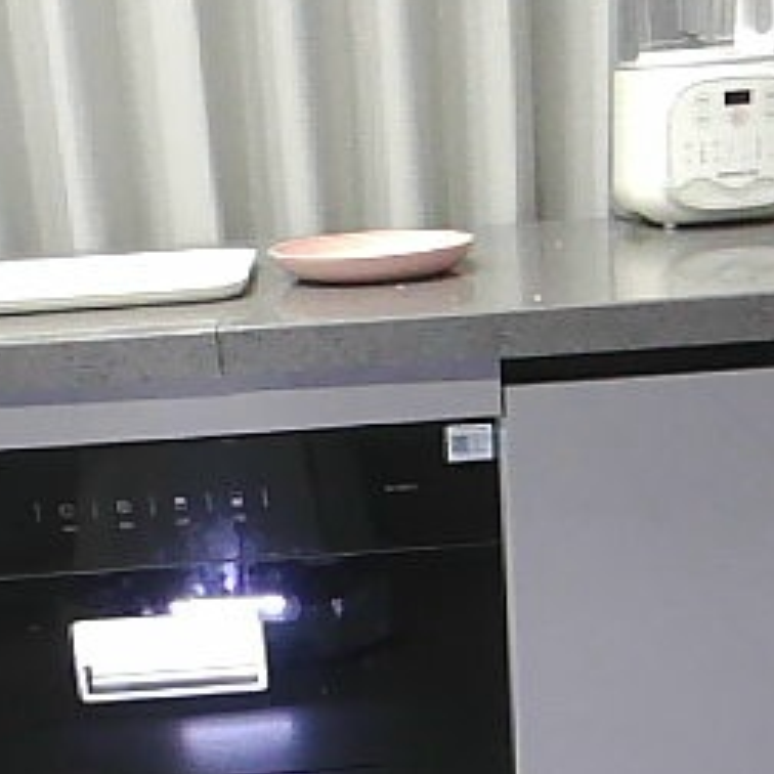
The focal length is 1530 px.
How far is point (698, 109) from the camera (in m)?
1.57
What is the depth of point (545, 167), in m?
1.83
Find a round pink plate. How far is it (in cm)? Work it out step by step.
Position in the image: (403, 259)
Endpoints: (271, 256), (462, 256)
Span in the image = 462 − 271 = 191 px
Real span ≈ 17.7 cm
Distance = focal length × real span / span in the image = 1530 × 17.7 / 191 = 141.8 cm
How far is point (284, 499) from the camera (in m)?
1.27
